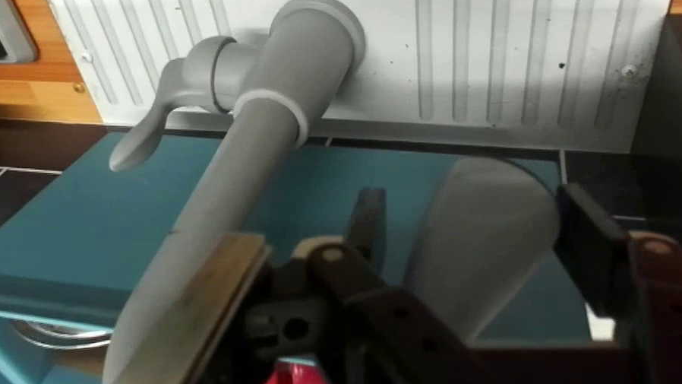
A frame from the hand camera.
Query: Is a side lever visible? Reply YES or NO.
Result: YES
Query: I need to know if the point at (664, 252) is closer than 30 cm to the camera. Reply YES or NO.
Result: YES
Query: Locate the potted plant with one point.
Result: not visible
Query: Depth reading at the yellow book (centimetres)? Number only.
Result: yellow book not found
